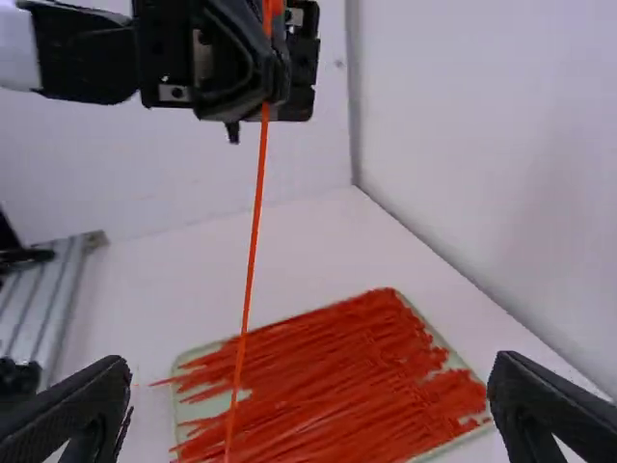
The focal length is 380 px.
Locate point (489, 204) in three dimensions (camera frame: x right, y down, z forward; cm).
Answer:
(28.5, -5.1, 59.8)

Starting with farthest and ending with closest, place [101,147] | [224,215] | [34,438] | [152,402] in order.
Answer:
[224,215], [101,147], [152,402], [34,438]

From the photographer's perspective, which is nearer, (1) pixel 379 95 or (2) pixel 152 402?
(2) pixel 152 402

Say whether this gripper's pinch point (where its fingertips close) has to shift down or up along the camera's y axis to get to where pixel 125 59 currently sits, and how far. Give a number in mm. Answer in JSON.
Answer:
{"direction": "up", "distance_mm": 151}

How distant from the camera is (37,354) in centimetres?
54.3

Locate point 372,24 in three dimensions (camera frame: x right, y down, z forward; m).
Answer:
(0.130, -0.438, 0.778)

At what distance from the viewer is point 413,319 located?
0.576 metres

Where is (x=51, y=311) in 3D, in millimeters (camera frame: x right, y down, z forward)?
(-431, 125, 624)

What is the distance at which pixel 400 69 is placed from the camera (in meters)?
0.731

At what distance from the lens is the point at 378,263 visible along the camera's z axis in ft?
2.348

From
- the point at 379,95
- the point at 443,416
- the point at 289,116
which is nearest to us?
the point at 289,116

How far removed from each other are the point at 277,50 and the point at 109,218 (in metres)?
0.807

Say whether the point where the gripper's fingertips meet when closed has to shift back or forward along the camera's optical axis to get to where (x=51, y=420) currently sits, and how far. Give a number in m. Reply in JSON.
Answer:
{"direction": "back", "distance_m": 0.027}

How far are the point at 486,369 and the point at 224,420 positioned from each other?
34.8cm

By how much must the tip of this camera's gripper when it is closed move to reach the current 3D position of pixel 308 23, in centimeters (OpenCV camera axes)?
(-0.2, -16.0, 12.6)

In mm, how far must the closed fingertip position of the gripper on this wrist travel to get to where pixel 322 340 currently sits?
476

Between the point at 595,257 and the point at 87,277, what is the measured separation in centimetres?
84.8

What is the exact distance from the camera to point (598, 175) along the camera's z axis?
42.7 centimetres

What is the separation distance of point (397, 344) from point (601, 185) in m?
0.317

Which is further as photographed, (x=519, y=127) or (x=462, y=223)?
(x=462, y=223)

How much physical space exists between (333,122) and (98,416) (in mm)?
897

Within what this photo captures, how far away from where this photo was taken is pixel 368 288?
2.152 feet

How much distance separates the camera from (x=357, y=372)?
0.503m

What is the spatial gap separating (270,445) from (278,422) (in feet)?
0.091

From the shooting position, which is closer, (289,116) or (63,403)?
(63,403)

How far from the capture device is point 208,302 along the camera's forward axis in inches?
25.92

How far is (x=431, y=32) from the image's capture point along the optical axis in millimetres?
627
